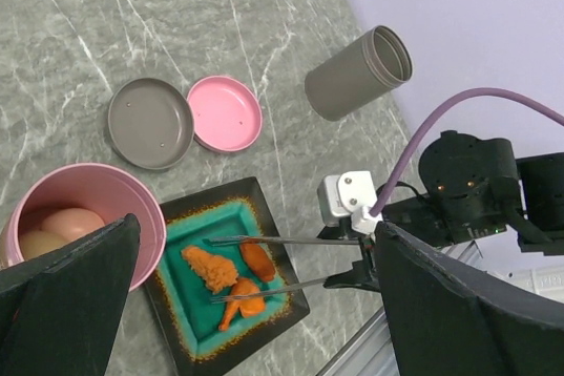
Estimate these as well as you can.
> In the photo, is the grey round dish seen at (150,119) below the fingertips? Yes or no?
No
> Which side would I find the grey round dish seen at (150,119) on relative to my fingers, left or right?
Left
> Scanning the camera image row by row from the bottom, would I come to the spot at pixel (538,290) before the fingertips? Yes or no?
Yes
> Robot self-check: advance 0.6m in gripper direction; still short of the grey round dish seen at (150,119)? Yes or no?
No
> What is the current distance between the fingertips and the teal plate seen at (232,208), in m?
0.407m
